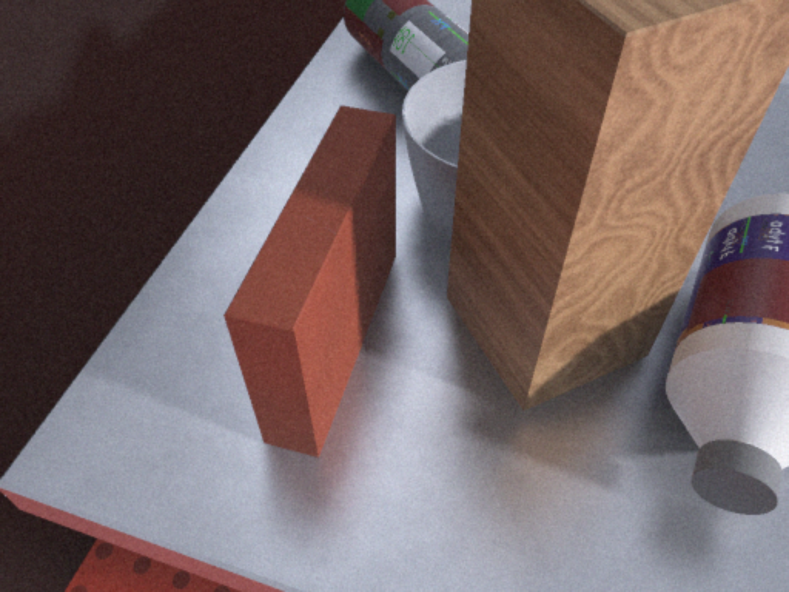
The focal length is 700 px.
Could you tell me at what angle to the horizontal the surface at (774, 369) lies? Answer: ~37 degrees
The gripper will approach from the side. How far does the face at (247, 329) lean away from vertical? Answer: ~1 degree
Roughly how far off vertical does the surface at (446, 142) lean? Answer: ~13 degrees
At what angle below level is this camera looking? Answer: ~51 degrees
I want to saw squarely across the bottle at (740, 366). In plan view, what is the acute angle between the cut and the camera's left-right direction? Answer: ~27 degrees
